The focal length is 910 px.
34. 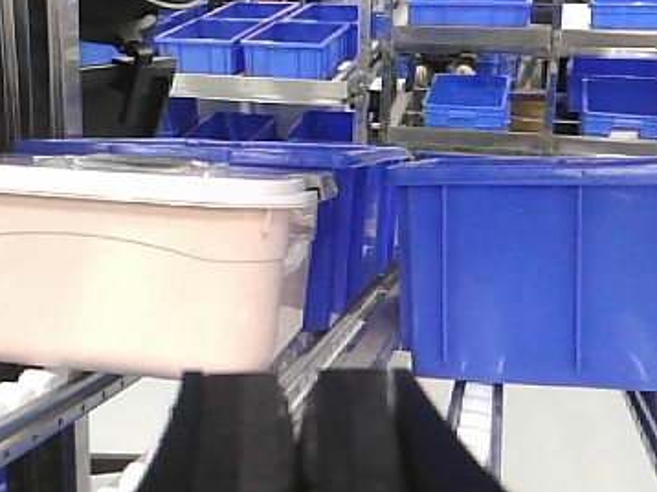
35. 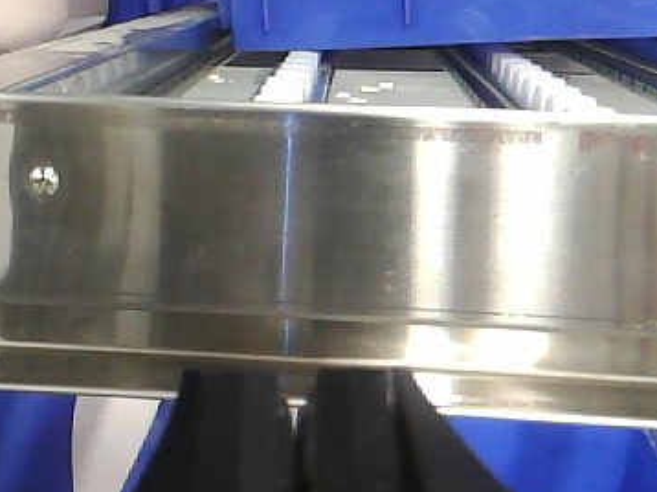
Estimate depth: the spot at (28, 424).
Around 37.0 in.

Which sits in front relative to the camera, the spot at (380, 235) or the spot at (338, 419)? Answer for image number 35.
The spot at (338, 419).

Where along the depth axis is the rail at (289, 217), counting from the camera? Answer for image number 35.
Around 10.4 in.

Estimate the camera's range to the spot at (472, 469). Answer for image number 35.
Around 3.6 in.

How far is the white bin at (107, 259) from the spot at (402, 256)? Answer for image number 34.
Around 8.9 in.

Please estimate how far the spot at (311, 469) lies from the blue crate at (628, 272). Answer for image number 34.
Around 24.2 in.

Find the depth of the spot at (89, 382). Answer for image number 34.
Around 27.0 in.

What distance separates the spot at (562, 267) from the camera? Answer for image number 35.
Around 10.5 in.

